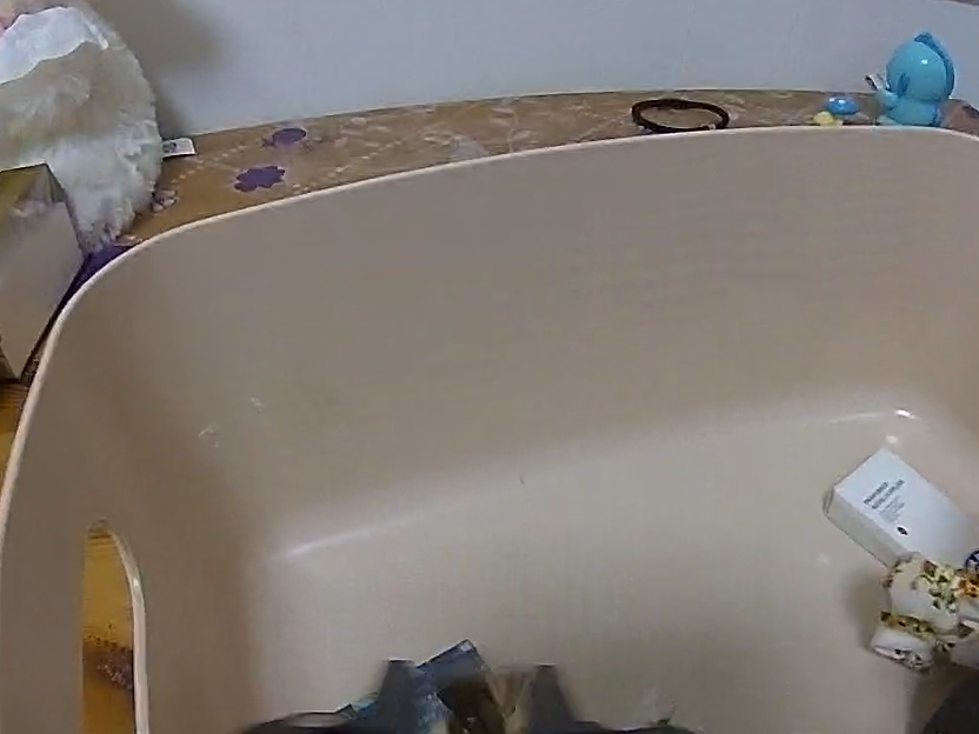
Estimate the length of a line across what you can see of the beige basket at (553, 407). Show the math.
Physical size ≈ 16.0 cm
Edges: (646, 140), (662, 705)
Size in the image = √((662 - 646)² + (705 - 140)²) = 565 px
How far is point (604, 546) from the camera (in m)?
0.277
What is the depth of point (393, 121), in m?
0.519
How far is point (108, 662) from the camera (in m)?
0.260
